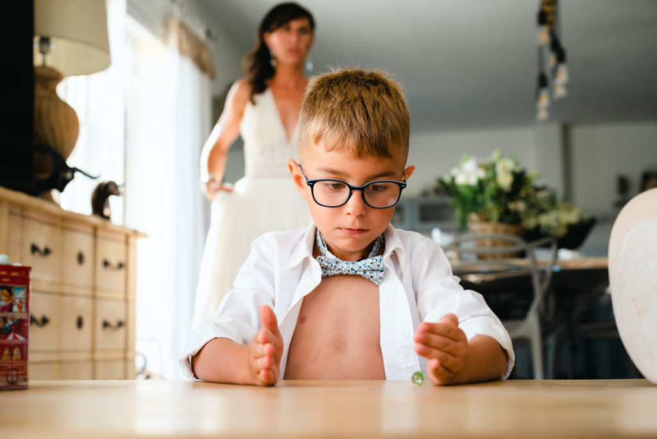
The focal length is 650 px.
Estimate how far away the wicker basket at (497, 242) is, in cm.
301.2
